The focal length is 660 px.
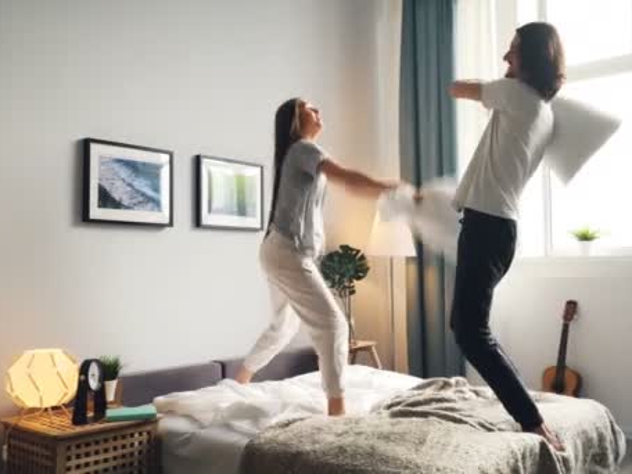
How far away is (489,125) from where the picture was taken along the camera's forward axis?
89.1 inches

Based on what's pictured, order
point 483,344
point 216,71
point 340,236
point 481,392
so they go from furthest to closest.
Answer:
point 340,236
point 216,71
point 481,392
point 483,344

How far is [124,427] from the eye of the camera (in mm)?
2234

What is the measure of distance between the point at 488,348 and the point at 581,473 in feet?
1.79

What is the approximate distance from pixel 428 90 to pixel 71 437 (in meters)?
3.02

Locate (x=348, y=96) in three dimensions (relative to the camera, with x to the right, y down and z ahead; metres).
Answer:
(0.22, -0.93, 4.36)

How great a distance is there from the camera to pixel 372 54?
4.52 m

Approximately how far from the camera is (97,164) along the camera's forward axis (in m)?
2.88

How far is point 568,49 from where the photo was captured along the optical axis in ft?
13.2

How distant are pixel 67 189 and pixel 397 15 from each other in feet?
8.79

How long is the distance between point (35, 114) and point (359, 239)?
7.18ft

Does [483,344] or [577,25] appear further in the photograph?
[577,25]

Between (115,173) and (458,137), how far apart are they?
7.01 feet

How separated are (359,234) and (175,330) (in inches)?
60.9

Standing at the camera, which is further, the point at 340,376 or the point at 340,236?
the point at 340,236

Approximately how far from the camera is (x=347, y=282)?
3.84 m

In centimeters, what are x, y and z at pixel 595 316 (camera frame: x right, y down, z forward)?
(156, 44, 361)

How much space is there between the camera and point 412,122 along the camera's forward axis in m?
4.27

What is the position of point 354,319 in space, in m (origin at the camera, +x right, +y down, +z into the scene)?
(0.26, 0.55, 4.40)

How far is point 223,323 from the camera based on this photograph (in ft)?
11.3

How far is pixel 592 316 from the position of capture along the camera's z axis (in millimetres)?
3623

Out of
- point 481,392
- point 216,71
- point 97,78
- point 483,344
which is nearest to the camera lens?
point 483,344

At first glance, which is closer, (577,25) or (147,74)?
(147,74)
